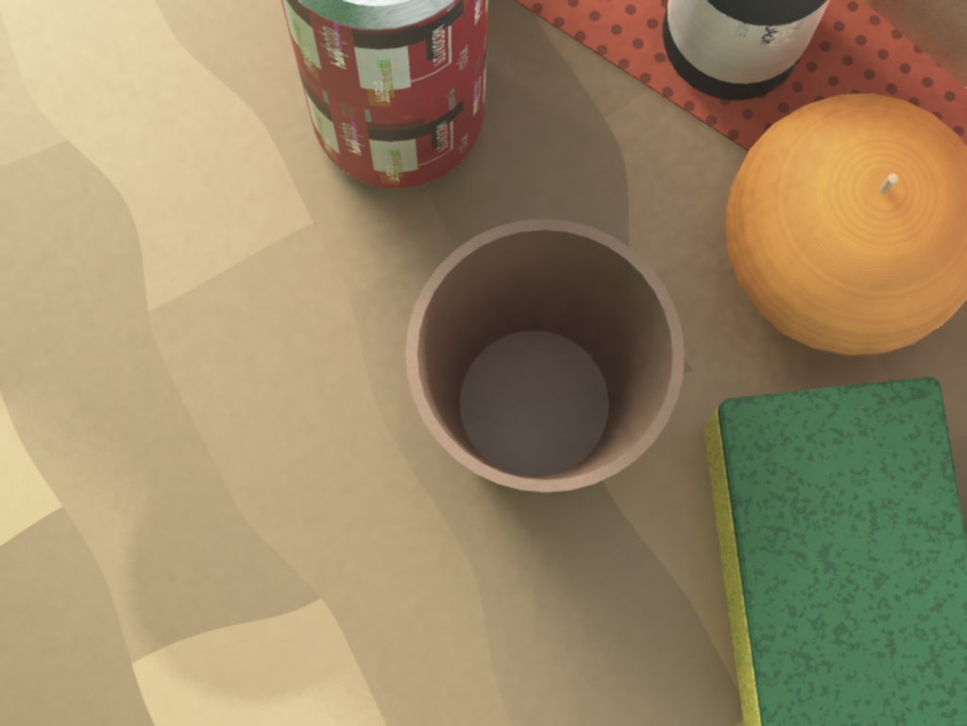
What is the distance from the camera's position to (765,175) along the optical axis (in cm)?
48.6

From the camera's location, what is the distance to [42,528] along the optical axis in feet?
1.710

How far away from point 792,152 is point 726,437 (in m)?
0.079

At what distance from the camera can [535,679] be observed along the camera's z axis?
1.686 ft

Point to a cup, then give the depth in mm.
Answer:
[545, 355], 529 mm

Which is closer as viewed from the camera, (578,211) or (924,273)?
(924,273)

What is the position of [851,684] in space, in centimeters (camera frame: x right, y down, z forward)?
(9.8, 8.6, 47.8)

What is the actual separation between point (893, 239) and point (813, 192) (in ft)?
0.080

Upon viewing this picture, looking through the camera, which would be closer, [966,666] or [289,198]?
[966,666]

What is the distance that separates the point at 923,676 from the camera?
1.571ft

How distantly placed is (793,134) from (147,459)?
0.683ft

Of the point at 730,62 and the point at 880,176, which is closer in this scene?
the point at 880,176

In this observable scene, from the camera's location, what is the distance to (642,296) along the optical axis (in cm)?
46.8

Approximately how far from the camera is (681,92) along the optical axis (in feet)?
1.800

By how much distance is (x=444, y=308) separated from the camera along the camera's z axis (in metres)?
0.474

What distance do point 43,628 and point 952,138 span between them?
29.1cm

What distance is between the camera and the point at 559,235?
465mm

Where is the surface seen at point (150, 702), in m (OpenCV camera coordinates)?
(-0.095, 0.097, 0.512)
